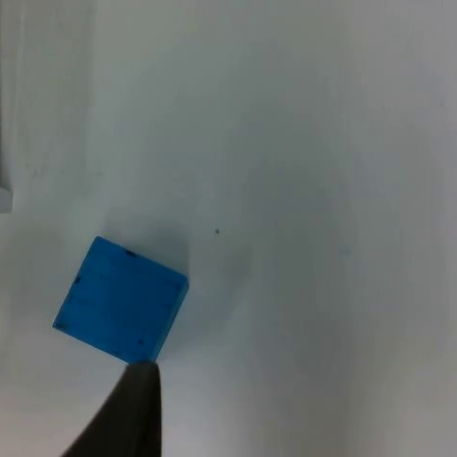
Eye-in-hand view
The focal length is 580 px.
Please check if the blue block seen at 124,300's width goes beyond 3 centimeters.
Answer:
Yes.
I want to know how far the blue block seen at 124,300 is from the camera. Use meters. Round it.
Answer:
0.28 meters.
